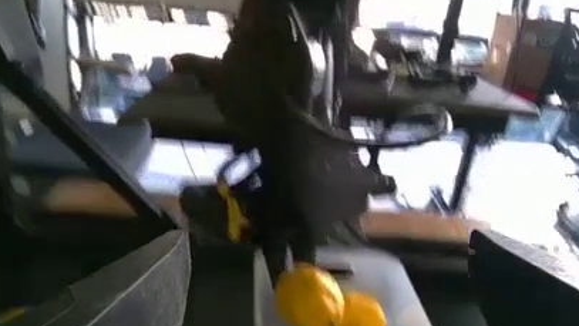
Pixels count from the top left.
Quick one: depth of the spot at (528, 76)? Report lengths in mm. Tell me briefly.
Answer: The spot at (528, 76) lies at roughly 2048 millimeters from the camera.
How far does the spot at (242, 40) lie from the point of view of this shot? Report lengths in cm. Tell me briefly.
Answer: The depth of the spot at (242, 40) is 27.9 centimeters.
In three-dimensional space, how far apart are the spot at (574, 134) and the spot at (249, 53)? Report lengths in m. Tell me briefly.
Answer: The spot at (574, 134) and the spot at (249, 53) sit about 3.047 meters from each other.
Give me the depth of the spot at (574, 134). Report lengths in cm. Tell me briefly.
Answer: From the lens, the spot at (574, 134) is about 276.8 centimeters away.
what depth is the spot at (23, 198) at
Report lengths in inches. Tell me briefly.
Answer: The range from the camera to the spot at (23, 198) is 22.6 inches.
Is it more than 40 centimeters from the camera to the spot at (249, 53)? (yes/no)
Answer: No.
